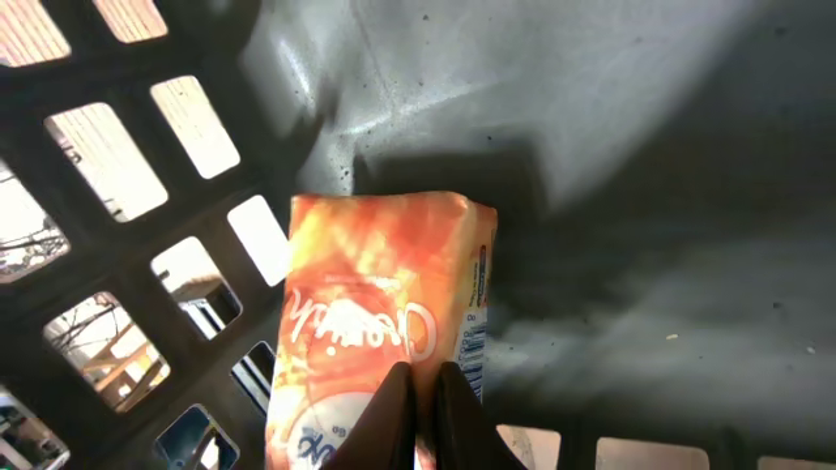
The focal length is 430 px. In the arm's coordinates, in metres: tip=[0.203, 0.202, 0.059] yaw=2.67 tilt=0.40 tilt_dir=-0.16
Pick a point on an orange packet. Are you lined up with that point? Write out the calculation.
Orange packet: pixel (379, 300)
Where the gripper would land: (416, 385)
Gap right in the picture ~ -0.011 m
Gap up in the picture ~ 0.018 m
Picture right, in the arm's axes = (cos(yaw), sin(yaw)) = (cos(2.67), sin(2.67)) = (-0.891, 0.454)
Picture up, in the arm's axes = (-sin(yaw), cos(yaw)) = (-0.454, -0.891)
Move = gap right * picture right + gap up * picture up = -0.011 * (-0.891, 0.454) + 0.018 * (-0.454, -0.891) = (0.002, -0.021) m
Goal = tip + move = (0.203, 0.202) + (0.002, -0.021) = (0.205, 0.181) m
Length of the move = sqrt(0.002**2 + (-0.021)**2) = 0.021 m
Lined up (within 0.02 m)? 0.021 >= 0.02, so no
